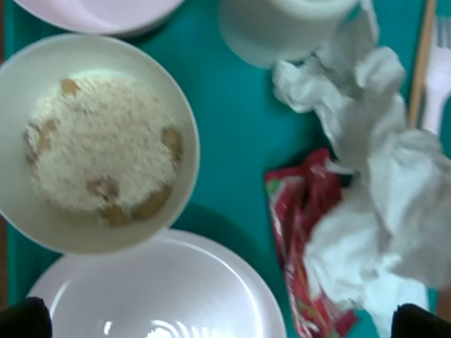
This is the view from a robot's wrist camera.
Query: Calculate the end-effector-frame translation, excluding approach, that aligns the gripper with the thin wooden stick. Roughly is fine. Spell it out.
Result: Right thirteen centimetres / up three centimetres.
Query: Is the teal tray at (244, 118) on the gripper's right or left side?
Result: Right.
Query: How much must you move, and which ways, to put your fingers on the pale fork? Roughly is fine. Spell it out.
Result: Right fifteen centimetres / up four centimetres / forward eighteen centimetres.
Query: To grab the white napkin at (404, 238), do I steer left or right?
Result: Right.
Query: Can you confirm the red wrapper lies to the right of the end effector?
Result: Yes.
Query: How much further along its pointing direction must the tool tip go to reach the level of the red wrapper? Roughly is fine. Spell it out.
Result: Fourteen centimetres.
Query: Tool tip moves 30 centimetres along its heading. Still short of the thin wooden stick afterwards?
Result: No.
